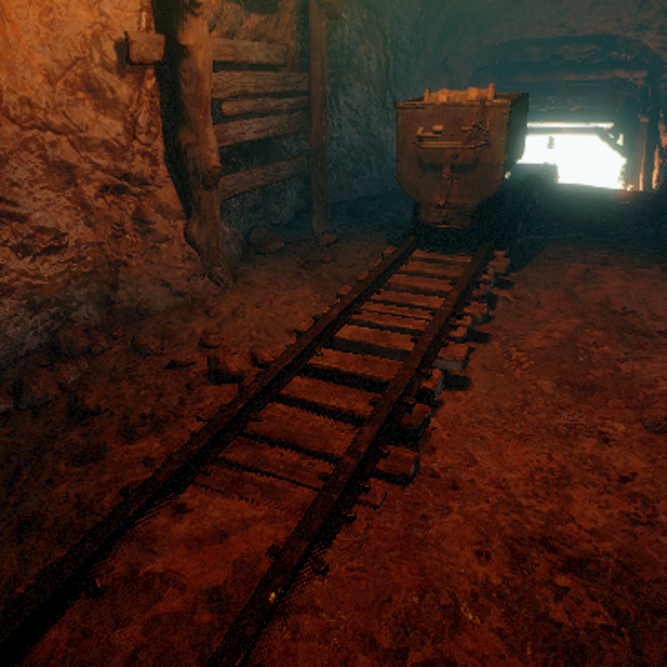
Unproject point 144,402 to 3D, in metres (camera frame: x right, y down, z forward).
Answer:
(-1.16, 0.40, 3.51)

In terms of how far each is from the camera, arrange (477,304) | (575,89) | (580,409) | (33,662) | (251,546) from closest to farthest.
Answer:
(33,662) < (251,546) < (580,409) < (477,304) < (575,89)

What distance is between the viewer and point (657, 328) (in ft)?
16.2

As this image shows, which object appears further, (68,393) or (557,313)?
(557,313)

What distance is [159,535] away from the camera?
241cm

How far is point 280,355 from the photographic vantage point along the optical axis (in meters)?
3.64

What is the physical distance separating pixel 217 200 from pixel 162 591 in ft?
12.0

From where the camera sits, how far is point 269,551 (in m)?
2.33

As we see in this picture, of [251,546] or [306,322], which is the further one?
[306,322]

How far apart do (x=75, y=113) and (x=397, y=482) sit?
3619mm

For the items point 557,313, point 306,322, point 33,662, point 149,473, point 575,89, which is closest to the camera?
point 33,662

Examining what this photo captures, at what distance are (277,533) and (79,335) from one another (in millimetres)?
2747

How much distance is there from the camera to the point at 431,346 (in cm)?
389

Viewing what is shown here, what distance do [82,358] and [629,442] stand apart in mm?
3453

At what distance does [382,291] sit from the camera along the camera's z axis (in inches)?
191

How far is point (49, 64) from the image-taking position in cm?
392

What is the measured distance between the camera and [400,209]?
9.08 metres

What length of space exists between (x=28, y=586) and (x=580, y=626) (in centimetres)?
197

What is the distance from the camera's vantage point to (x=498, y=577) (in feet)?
7.73

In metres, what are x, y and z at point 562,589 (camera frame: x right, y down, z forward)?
(0.82, 0.91, 2.36)

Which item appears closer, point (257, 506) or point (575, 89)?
point (257, 506)

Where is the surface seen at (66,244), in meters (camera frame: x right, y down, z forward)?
(-2.20, -0.74, 4.52)

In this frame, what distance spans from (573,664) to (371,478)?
1.02 metres
